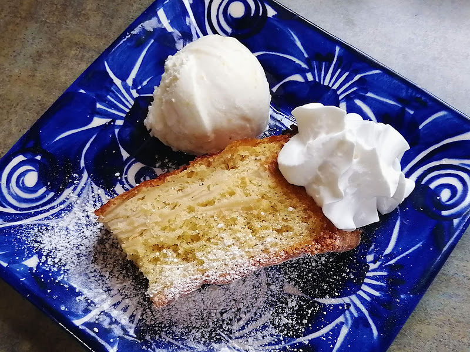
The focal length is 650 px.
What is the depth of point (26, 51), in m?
0.360
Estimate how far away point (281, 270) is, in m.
0.315
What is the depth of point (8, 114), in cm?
34.8
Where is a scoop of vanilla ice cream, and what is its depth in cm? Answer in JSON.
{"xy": [209, 96], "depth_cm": 29.4}
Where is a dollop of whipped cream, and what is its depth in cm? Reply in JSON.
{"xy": [345, 165], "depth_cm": 27.6}
